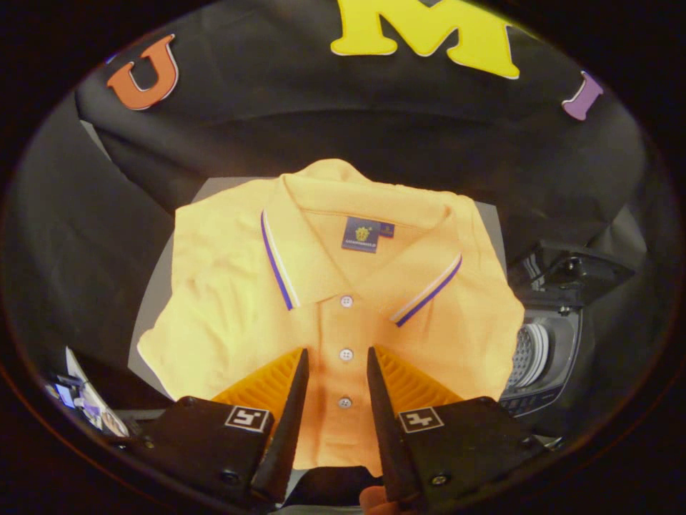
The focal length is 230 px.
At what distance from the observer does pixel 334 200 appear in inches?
7.87

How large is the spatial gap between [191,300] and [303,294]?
10.6 centimetres

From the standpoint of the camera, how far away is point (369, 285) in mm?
166

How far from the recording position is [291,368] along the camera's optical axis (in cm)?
11.3

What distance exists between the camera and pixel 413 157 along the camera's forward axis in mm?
497

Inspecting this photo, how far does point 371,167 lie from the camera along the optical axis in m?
0.545

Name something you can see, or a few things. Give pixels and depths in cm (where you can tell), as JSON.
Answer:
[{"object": "washing machine", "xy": [540, 357]}, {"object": "orange polo shirt", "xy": [223, 300], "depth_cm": 17.4}, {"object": "grey desk", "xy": [151, 300]}]

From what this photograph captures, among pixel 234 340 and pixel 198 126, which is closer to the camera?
pixel 234 340

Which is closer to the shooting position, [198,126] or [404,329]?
[404,329]

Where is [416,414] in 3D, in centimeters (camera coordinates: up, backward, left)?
(-6.3, -6.1, -2.6)

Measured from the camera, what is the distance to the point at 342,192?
0.654ft

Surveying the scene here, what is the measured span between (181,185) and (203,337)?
28.77 inches

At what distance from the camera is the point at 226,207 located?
9.03 inches

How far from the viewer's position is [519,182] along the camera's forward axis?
0.497 metres

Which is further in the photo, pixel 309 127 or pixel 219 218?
pixel 309 127

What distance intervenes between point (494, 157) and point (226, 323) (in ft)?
2.114

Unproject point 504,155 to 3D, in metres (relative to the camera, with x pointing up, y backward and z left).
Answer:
(0.295, -0.424, -0.398)

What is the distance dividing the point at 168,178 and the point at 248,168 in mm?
324
